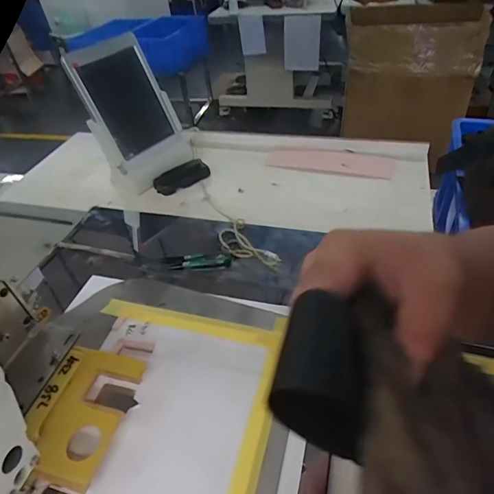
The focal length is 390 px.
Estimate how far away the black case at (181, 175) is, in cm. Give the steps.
Endpoints: (154, 188), (207, 165)
True size ~ 11.3 cm
Size in the image = sqrt((207 - 154)**2 + (188 - 165)**2) = 58 px
Depth = focal length * true size / size in the image = 390 * 11.3 / 58 = 76.0 cm
